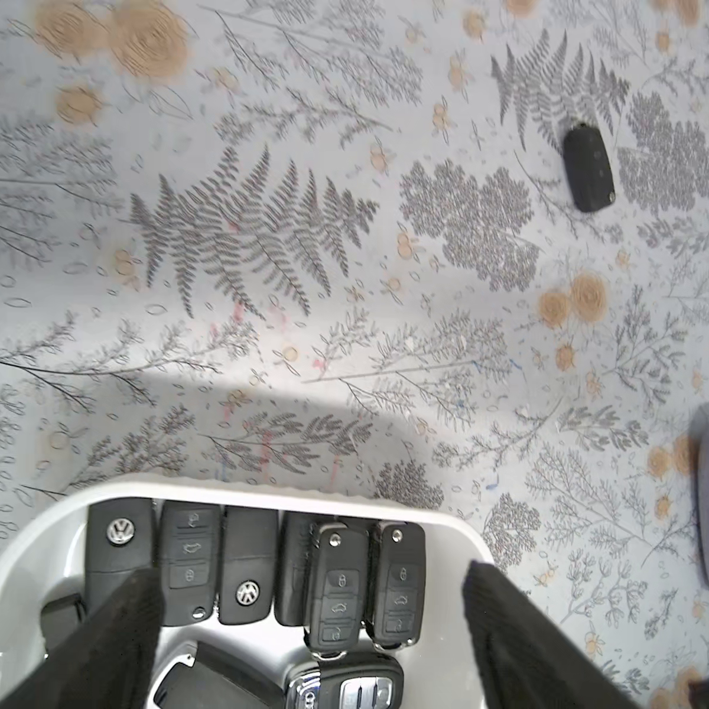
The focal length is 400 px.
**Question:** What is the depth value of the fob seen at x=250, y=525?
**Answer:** From the viewpoint of this photo, the fob seen at x=250, y=525 is 227 mm away.

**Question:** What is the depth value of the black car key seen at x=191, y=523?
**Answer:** From the viewpoint of this photo, the black car key seen at x=191, y=523 is 216 mm away.

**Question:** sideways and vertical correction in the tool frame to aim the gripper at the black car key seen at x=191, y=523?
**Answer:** To line the gripper up with the black car key seen at x=191, y=523 in its own frame, it should move 62 mm to the left and 84 mm down.

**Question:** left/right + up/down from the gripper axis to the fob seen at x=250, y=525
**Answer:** Aligning the claw with the fob seen at x=250, y=525 in the gripper's own frame takes 32 mm to the left and 95 mm down.

